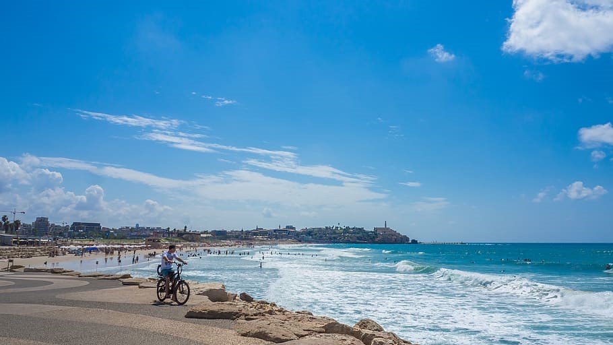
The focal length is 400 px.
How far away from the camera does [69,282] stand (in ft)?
52.6

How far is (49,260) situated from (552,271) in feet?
188

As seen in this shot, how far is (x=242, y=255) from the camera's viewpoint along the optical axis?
79688 millimetres

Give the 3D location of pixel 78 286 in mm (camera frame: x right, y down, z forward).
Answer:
(-8372, 4168, 14867)

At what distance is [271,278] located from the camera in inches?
1238

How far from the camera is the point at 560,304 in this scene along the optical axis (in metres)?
20.0

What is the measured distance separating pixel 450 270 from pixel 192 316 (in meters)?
36.3

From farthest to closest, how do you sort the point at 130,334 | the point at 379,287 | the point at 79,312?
the point at 379,287, the point at 79,312, the point at 130,334

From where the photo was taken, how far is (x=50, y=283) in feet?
51.6

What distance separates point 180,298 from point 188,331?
409 centimetres

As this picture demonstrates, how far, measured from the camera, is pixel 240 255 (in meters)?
79.4

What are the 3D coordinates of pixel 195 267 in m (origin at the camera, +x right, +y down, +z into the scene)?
(-12.15, 10.39, 44.12)

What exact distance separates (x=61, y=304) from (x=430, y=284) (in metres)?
23.7

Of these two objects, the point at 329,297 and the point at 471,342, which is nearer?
the point at 471,342

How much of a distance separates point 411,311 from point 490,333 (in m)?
4.13

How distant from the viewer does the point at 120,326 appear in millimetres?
8000

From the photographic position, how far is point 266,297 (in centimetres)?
2039

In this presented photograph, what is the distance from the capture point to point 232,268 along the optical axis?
143 ft

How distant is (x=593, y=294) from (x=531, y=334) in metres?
10.3

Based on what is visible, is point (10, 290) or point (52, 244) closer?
point (10, 290)

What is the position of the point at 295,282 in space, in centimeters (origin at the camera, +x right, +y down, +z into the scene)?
(-77, 763, 2805)

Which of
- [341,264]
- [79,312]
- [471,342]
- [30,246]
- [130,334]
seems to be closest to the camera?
[130,334]
